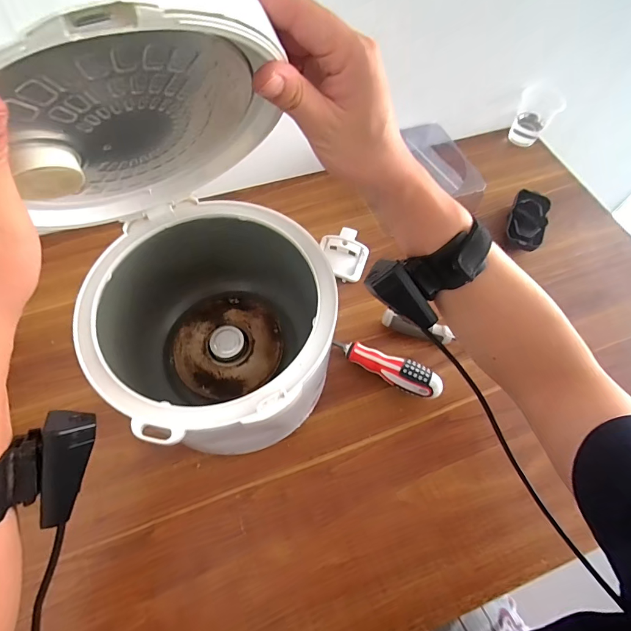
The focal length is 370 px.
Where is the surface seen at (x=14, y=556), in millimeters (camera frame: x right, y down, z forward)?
(-187, 150, 228)

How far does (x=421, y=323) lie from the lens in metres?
0.32

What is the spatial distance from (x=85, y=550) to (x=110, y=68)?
417 millimetres

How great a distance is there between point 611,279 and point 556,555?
39.2cm

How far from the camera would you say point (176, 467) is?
0.40 metres

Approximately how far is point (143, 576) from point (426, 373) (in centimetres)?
35.4

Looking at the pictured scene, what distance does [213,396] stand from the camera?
0.36m

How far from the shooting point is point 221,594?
355 mm

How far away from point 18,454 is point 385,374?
0.34 metres

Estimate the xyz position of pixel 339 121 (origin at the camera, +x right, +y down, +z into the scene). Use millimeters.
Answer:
(15, -122, 231)

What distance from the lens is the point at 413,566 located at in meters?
0.36

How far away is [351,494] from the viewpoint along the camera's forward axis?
39.4 cm

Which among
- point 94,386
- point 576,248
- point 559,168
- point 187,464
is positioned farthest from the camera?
point 559,168

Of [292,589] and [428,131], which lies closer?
[292,589]

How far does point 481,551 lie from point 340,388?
218 millimetres

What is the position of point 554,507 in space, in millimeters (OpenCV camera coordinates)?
(246, 197, 377)

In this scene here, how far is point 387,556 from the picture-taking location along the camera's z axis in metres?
0.37

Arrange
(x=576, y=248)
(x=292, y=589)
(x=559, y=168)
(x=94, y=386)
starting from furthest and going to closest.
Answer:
(x=559, y=168), (x=576, y=248), (x=292, y=589), (x=94, y=386)

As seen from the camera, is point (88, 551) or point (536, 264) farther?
point (536, 264)

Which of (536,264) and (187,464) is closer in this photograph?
(187,464)

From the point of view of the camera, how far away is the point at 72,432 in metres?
0.24

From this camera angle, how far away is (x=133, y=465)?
0.40 m

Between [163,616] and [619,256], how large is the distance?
0.74m
